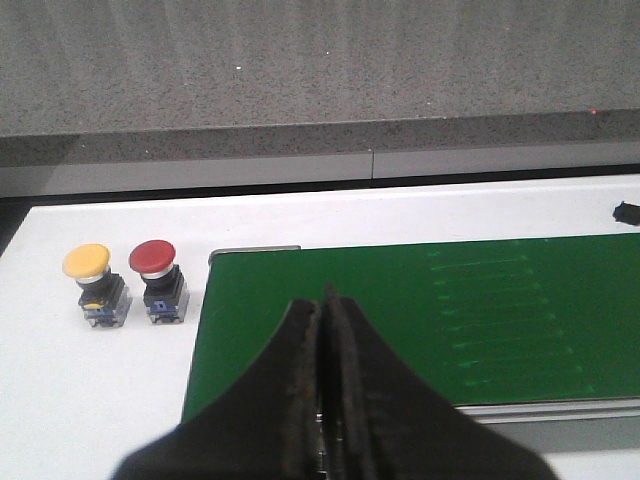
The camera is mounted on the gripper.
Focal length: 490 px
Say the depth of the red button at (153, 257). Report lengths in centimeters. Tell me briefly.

Looks like 41.8 cm.

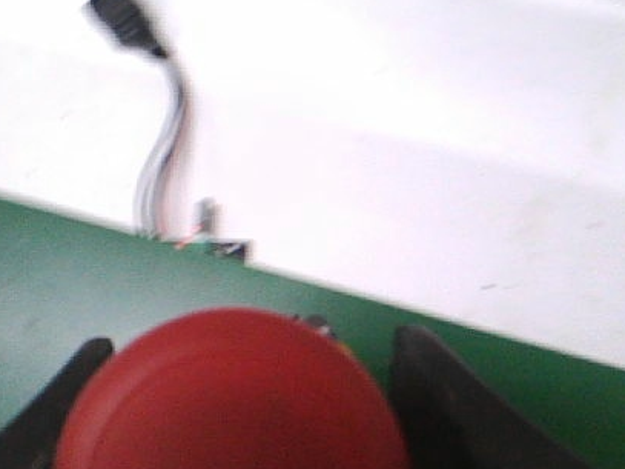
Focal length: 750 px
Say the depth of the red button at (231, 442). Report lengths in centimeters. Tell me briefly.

Looks like 7.5 cm.

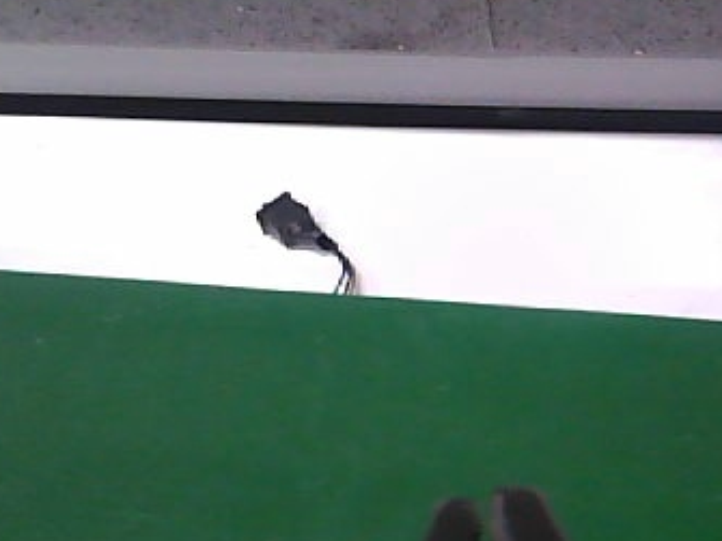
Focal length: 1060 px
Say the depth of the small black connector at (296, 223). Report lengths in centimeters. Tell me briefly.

Looks like 51.7 cm.

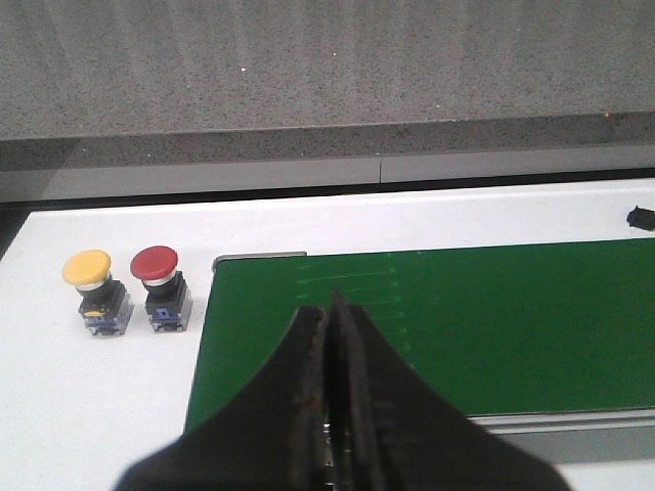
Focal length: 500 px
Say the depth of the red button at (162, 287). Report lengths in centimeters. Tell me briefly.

Looks like 42.2 cm.

